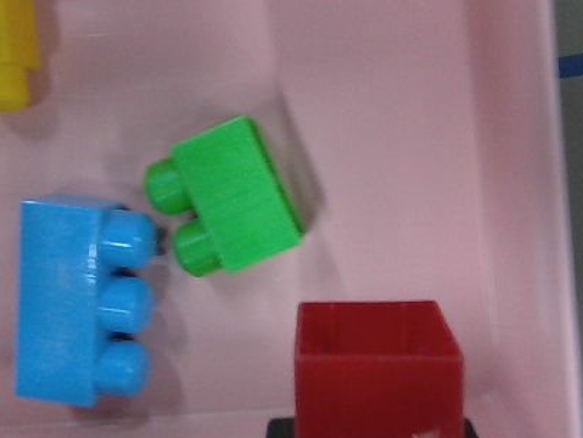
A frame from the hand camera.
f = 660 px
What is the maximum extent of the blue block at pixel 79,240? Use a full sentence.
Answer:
Judging from the image, the blue block at pixel 79,240 is about 9.8 cm long.
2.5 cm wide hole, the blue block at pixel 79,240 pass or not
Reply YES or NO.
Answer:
NO
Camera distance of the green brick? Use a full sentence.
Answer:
The z-distance from the camera to the green brick is 29.8 cm.
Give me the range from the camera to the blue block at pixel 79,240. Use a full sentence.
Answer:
From where the picture was taken, the blue block at pixel 79,240 is about 30.6 cm away.
